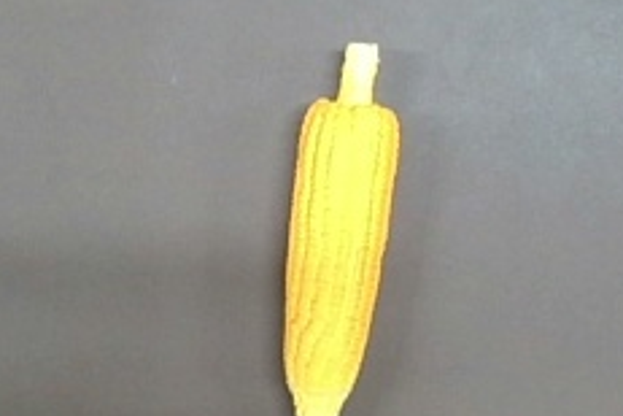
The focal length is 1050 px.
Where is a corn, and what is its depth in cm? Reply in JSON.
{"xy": [349, 144], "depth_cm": 51.3}
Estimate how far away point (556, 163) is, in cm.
54.6
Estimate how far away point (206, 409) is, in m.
0.585
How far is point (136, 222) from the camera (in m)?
0.565
